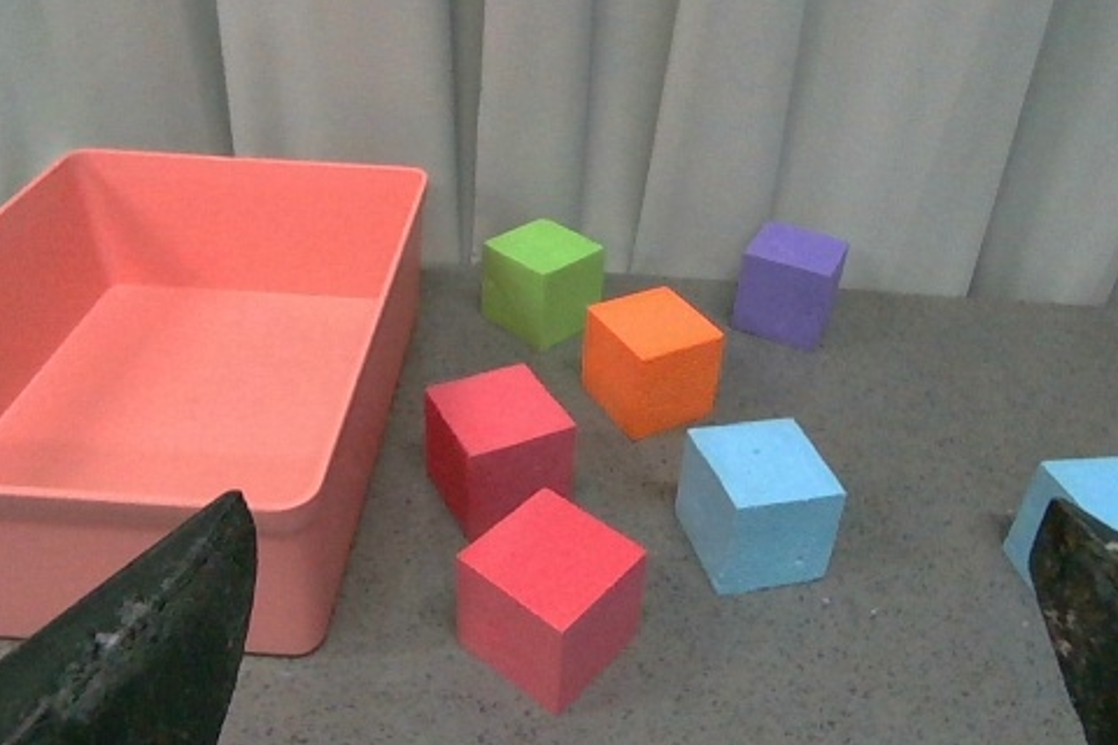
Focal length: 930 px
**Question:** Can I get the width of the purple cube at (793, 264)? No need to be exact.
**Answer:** Roughly 0.06m.

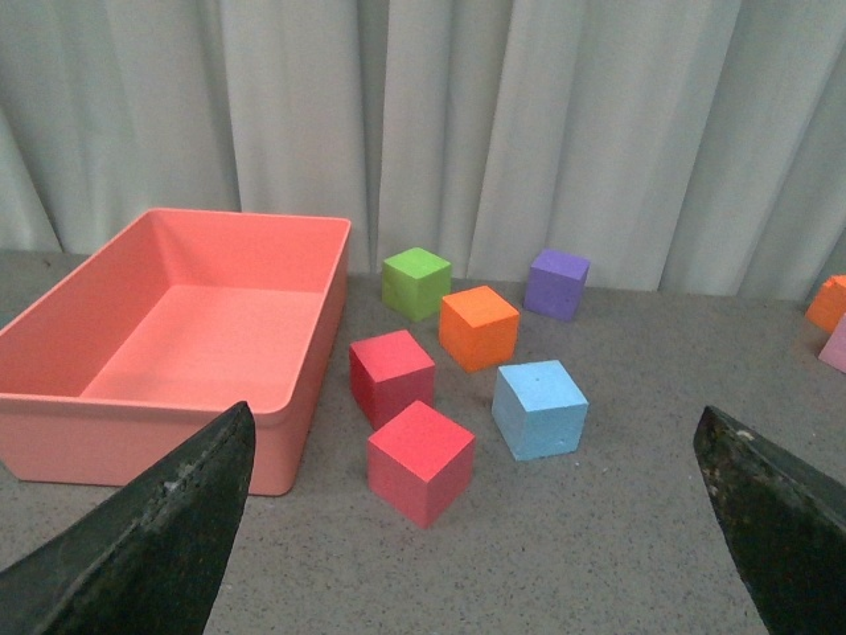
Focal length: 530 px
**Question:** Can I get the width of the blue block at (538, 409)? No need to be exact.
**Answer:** Roughly 0.09m.

